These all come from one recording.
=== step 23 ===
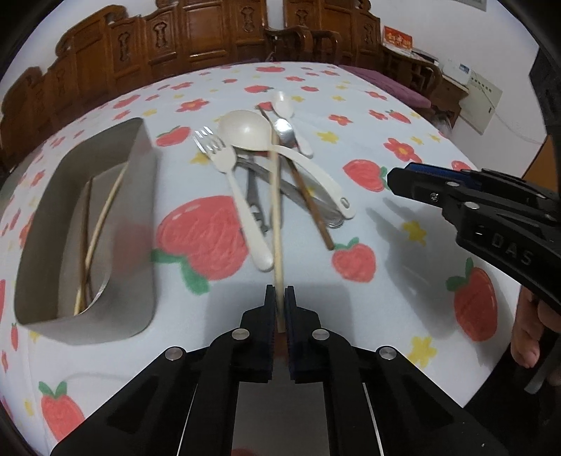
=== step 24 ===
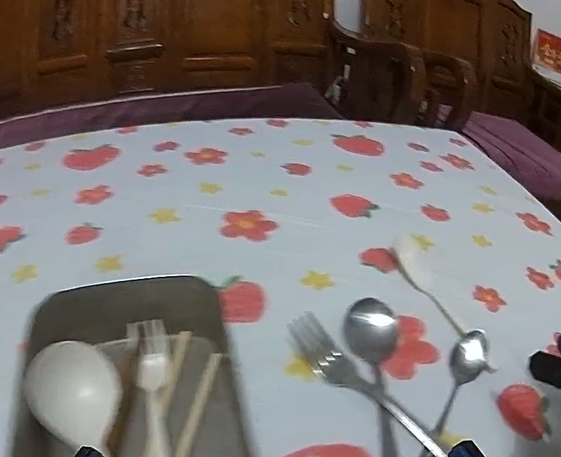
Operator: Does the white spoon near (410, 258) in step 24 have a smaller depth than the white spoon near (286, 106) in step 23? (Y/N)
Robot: N
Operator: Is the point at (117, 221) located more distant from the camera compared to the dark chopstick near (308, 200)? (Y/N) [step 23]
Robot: N
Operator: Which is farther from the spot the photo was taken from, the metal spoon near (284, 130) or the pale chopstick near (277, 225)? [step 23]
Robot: The metal spoon
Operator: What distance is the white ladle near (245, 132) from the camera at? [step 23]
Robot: Roughly 0.207 m
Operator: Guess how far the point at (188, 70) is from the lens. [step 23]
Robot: Roughly 0.824 m
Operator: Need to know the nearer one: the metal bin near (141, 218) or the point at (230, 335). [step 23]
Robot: The point at (230, 335)
